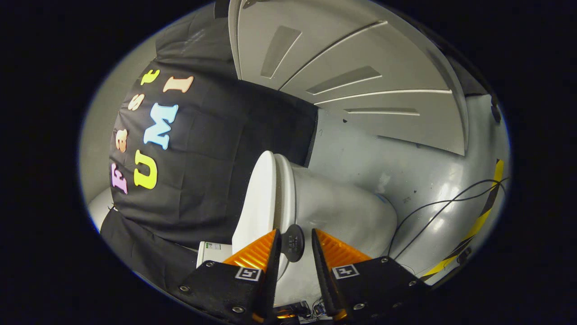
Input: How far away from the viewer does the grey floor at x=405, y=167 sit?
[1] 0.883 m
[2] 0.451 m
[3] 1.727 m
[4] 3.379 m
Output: 2
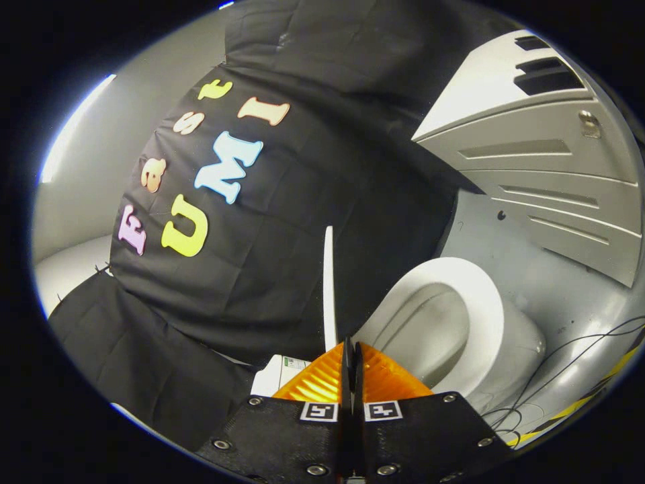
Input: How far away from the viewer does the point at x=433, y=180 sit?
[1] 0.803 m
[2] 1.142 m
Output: 2
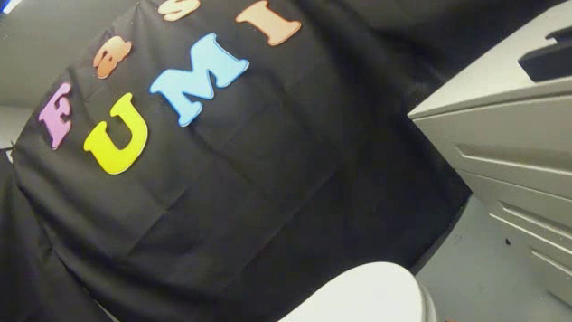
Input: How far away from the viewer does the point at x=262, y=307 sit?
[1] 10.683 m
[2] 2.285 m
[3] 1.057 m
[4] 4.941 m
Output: 3
